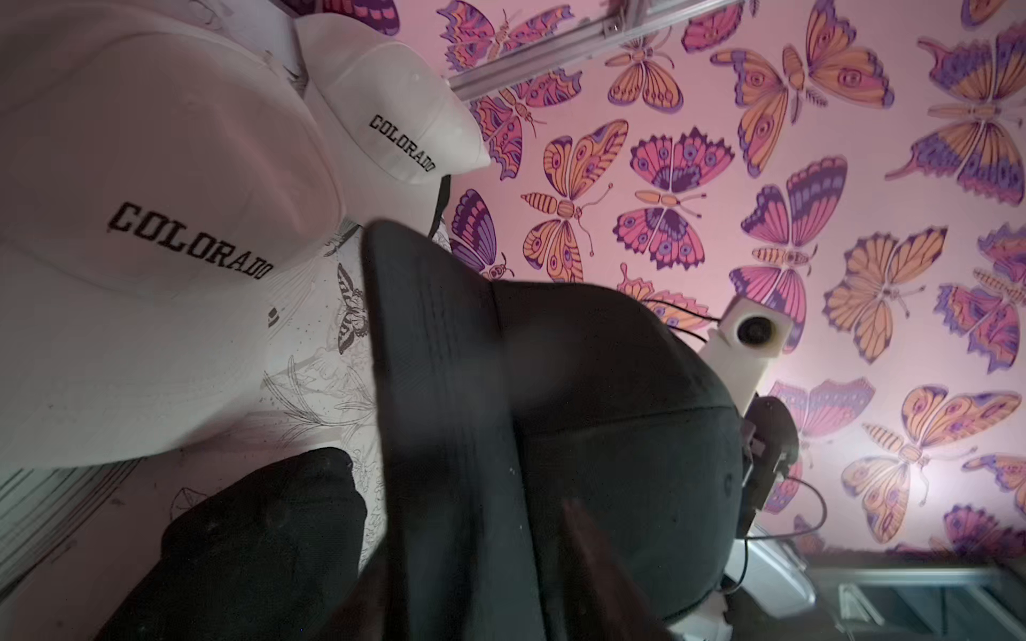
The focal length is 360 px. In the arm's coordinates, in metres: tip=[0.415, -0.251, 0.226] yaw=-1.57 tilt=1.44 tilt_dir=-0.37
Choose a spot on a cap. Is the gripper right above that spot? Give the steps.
Cap: at (401, 127)
Spot straight below the gripper: (16, 563)
Offset right in the picture ~ 0.022 m
Offset up in the picture ~ 0.356 m
Picture right, in the arm's axes = (cos(yaw), sin(yaw)) = (cos(-1.57), sin(-1.57)) = (0.001, -1.000)
Picture up, in the arm's axes = (-sin(yaw), cos(yaw)) = (1.000, 0.001)
Move = offset right * picture right + offset up * picture up = 0.022 * (0.001, -1.000) + 0.356 * (1.000, 0.001) = (0.356, -0.022) m
New position = tip + move = (0.415, -0.251) + (0.356, -0.022) = (0.771, -0.273) m
Length of the move = sqrt(0.356**2 + (-0.022)**2) = 0.357 m
Lined up (within 0.02 m)? 0.357 >= 0.02, so no
